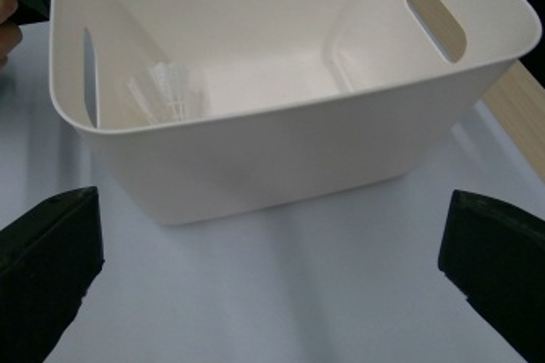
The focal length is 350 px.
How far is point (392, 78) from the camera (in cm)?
31.1
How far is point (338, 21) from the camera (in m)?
0.35
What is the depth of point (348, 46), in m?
0.36
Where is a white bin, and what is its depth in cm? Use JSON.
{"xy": [319, 74], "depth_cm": 35.6}
